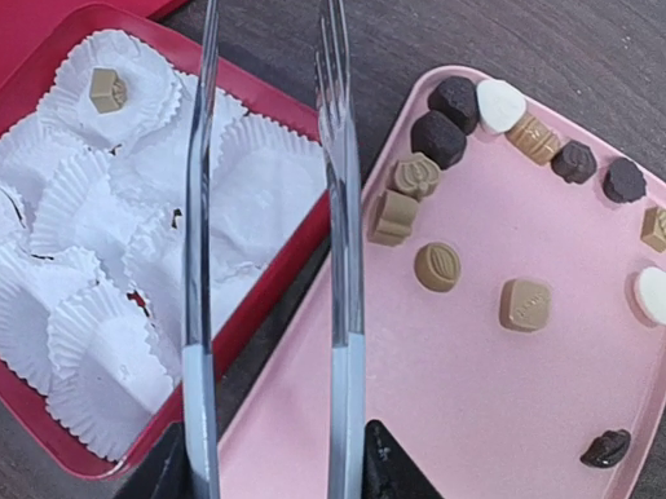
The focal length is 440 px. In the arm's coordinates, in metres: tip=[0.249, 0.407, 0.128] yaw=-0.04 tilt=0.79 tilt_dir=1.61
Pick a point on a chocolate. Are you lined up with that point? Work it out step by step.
Chocolate: pixel (439, 138)
Where the gripper would land if lowered straight down: (295, 406)
Offset right in the image ≈ 0.081 m
Offset up in the image ≈ 0.128 m
Image right, in the arm's axes = (cos(yaw), sin(yaw)) = (cos(-0.04), sin(-0.04)) = (0.999, -0.040)
Image up, in the arm's axes = (-sin(yaw), cos(yaw)) = (0.040, 0.999)
Move = offset right × image right + offset up × image up = 0.081 × (0.999, -0.040) + 0.128 × (0.040, 0.999) = (0.086, 0.125) m
Goal = tip + move = (0.249, 0.407) + (0.086, 0.125) = (0.335, 0.532) m
Length of the move = √(0.086² + 0.125²) = 0.152 m
Lined up (within 0.02 m)? 0.152 ≥ 0.02, so no
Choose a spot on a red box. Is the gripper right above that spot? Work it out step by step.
Red box: pixel (17, 98)
Where the gripper would land if lowered straight down: (295, 406)
Offset right in the image ≈ -0.150 m
Offset up in the image ≈ 0.157 m
Image right, in the arm's axes = (cos(yaw), sin(yaw)) = (cos(-0.04), sin(-0.04)) = (0.999, -0.040)
Image up, in the arm's axes = (-sin(yaw), cos(yaw)) = (0.040, 0.999)
Move = offset right × image right + offset up × image up = -0.150 × (0.999, -0.040) + 0.157 × (0.040, 0.999) = (-0.144, 0.163) m
Goal = tip + move = (0.249, 0.407) + (-0.144, 0.163) = (0.105, 0.570) m
Length of the move = √((-0.144)² + 0.163²) = 0.217 m
Lined up (within 0.02 m)? 0.217 ≥ 0.02, so no
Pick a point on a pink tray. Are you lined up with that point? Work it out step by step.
Pink tray: pixel (497, 409)
Where the gripper would land if lowered straight down: (295, 406)
Offset right in the image ≈ 0.103 m
Offset up in the image ≈ -0.013 m
Image right, in the arm's axes = (cos(yaw), sin(yaw)) = (cos(-0.04), sin(-0.04)) = (0.999, -0.040)
Image up, in the arm's axes = (-sin(yaw), cos(yaw)) = (0.040, 0.999)
Move = offset right × image right + offset up × image up = 0.103 × (0.999, -0.040) + (-0.013) × (0.040, 0.999) = (0.102, -0.017) m
Goal = tip + move = (0.249, 0.407) + (0.102, -0.017) = (0.351, 0.390) m
Length of the move = √(0.102² + (-0.017)²) = 0.103 m
Lined up (within 0.02 m)? 0.103 ≥ 0.02, so no
